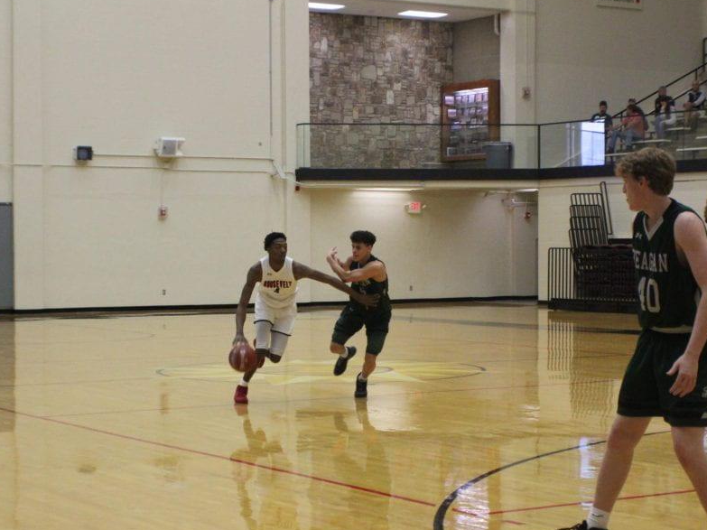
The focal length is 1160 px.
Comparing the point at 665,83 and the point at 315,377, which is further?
the point at 665,83

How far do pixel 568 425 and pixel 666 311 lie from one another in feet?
14.0

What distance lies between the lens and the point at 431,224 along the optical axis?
3035 centimetres

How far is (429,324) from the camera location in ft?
70.3

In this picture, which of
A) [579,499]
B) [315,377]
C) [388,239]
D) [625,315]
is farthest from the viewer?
[388,239]

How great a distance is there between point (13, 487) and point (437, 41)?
86.9 ft

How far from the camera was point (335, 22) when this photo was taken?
30545 mm

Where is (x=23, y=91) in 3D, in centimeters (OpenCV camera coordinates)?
(-721, -378, 2548)

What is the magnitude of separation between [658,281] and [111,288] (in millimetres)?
22703

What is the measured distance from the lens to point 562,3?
30.7m

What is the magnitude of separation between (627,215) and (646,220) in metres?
21.7

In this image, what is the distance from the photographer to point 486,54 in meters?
31.1

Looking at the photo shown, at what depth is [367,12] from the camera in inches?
1188

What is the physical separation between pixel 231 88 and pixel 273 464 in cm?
2108

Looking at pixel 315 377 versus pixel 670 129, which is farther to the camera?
pixel 670 129

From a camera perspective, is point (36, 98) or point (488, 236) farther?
point (488, 236)

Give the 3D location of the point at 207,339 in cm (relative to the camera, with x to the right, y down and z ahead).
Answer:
(-230, 117, 1828)

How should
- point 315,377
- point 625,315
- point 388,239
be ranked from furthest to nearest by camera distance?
1. point 388,239
2. point 625,315
3. point 315,377

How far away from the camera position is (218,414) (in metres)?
9.80

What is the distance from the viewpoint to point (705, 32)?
106 ft

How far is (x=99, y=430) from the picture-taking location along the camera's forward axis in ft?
29.3

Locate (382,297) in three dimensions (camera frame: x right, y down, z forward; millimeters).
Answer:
(275, 309, 10978)

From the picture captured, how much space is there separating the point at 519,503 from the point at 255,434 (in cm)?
294
